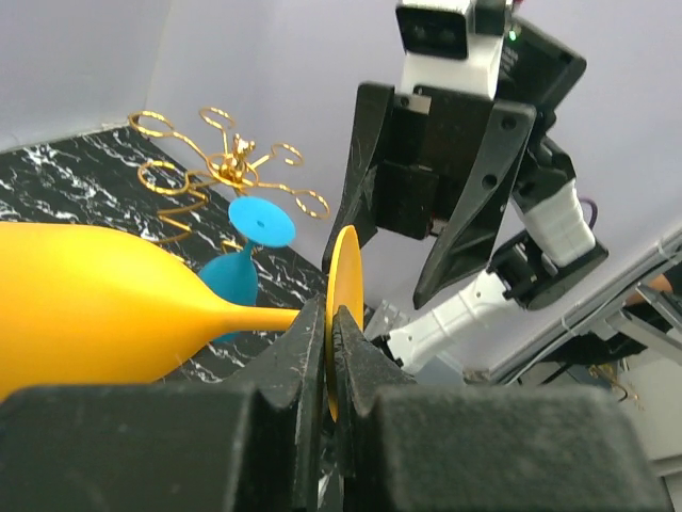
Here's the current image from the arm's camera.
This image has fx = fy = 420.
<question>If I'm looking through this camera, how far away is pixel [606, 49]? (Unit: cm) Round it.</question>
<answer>62 cm</answer>
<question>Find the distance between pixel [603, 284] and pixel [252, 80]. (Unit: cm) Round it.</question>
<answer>79 cm</answer>
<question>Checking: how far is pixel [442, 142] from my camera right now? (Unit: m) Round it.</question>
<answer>0.26 m</answer>
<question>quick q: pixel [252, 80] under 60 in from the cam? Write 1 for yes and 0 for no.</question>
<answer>1</answer>
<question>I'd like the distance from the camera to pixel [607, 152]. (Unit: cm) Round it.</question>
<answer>68 cm</answer>
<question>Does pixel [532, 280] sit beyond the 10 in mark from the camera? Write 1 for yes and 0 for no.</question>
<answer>1</answer>
